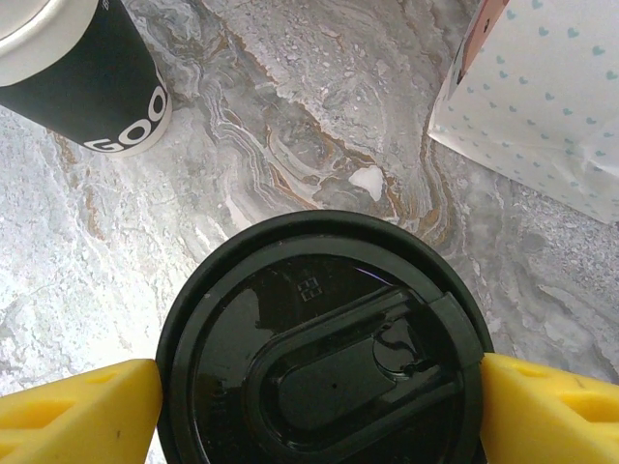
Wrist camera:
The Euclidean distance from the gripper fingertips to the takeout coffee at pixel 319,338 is 0.011 m.
